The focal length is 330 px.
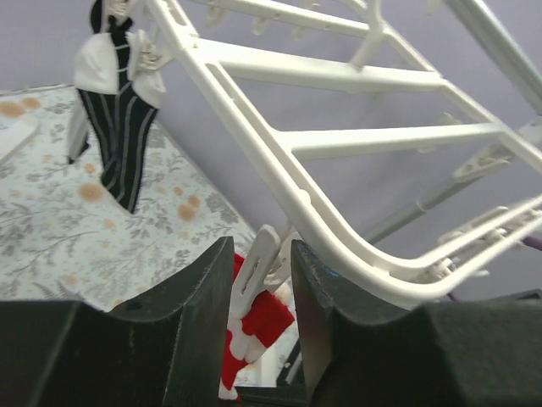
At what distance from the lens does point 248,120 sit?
0.517 ft

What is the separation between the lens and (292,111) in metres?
0.648

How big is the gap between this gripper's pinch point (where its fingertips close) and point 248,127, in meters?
0.055

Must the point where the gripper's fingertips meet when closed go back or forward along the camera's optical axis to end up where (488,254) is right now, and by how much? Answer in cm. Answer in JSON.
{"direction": "forward", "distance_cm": 3.0}

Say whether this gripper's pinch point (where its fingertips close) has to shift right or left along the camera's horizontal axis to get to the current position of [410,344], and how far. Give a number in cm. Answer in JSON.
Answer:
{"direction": "right", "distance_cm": 1.6}

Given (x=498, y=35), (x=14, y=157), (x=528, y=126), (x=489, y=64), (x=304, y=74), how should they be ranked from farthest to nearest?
(x=14, y=157), (x=489, y=64), (x=528, y=126), (x=498, y=35), (x=304, y=74)

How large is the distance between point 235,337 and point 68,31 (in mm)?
667

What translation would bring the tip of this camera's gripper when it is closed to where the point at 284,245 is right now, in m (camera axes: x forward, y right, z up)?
(0.010, 0.011, -0.001)

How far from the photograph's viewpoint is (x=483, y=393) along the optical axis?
0.094 ft

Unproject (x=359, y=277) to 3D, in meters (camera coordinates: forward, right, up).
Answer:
(0.131, 0.038, -0.028)

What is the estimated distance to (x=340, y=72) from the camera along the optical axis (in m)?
0.249

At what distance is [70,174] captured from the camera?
576mm

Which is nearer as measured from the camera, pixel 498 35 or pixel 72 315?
pixel 72 315

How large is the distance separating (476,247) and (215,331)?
16.7 cm

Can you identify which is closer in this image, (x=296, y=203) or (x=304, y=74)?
(x=296, y=203)

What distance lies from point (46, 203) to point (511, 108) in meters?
0.729

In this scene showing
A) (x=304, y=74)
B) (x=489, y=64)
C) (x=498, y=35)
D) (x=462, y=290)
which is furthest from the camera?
(x=462, y=290)

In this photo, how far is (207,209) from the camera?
724 mm

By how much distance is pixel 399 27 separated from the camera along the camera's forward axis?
1.669 ft

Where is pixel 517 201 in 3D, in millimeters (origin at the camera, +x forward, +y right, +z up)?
(539, 415, 9)

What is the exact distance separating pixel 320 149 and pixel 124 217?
1.656 ft

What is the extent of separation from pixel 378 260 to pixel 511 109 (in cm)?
50.2

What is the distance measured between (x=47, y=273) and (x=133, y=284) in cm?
12.2

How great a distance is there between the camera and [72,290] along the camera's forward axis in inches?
18.79

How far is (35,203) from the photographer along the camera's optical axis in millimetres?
514

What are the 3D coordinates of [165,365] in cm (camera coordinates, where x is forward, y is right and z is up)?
(5.5, -1.6, -2.6)

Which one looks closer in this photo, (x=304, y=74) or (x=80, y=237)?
(x=304, y=74)
